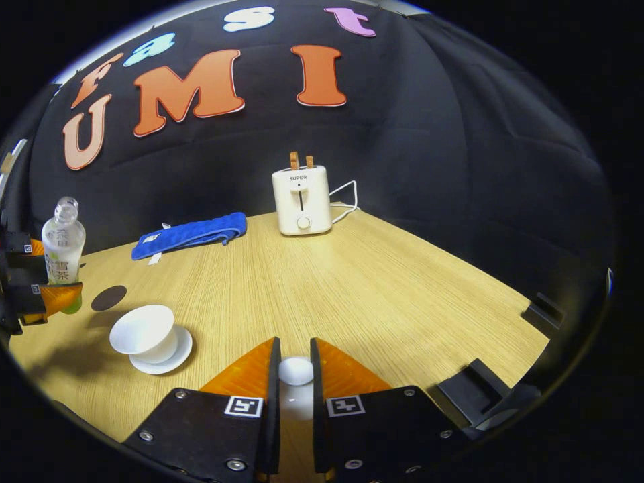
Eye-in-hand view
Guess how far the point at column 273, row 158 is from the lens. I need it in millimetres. 632
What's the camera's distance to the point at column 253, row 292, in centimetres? 28.8
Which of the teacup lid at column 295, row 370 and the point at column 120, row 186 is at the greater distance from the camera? point at column 120, row 186
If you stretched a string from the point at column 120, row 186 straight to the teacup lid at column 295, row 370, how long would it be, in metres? 0.805
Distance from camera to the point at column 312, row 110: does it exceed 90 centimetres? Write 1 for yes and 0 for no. 0
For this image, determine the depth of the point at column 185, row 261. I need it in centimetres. 40.6
